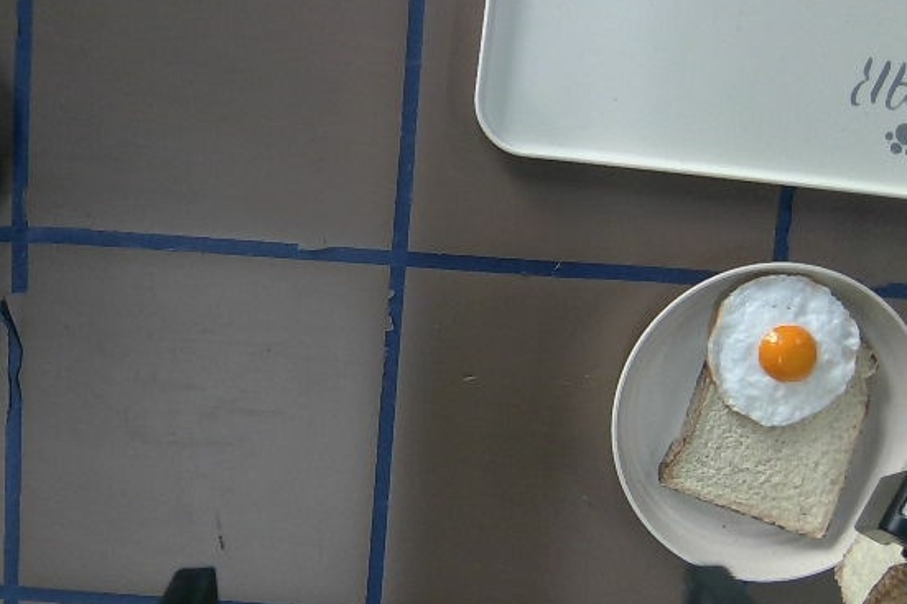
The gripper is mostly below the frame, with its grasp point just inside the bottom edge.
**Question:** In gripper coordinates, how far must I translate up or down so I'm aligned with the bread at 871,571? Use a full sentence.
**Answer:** The gripper's vertical error to the bread at 871,571, expressed in its own frame, is 3.4in down.

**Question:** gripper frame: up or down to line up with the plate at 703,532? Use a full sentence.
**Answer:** In gripper coordinates, pointing straight at the plate at 703,532 requires the gripper to move down.

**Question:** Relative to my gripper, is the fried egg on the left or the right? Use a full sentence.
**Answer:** From the hand's current position, the fried egg is to the right.

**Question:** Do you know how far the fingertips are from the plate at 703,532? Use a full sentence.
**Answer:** The Euclidean distance from the gripper fingertips to the plate at 703,532 is 15.2in.

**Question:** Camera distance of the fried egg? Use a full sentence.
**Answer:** The picture puts the fried egg at a depth of 17.7in.

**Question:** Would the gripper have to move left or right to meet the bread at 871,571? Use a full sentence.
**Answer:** The side of the gripper that the bread at 871,571 is on is the right.

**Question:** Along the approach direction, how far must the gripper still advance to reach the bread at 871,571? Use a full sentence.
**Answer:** Along the gripper's pointing direction, the bread at 871,571 lies ahead of the fingertips by 7.5in.

